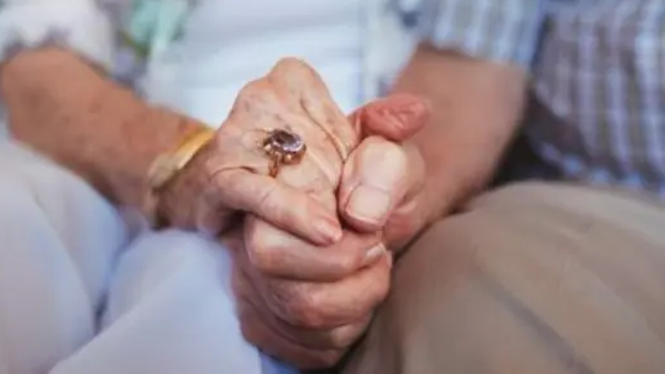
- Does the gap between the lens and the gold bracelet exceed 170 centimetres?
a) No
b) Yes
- a
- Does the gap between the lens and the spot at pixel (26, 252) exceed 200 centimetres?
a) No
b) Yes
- a
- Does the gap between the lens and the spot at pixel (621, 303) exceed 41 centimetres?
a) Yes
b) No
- a
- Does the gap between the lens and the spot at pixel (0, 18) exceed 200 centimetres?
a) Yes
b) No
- b
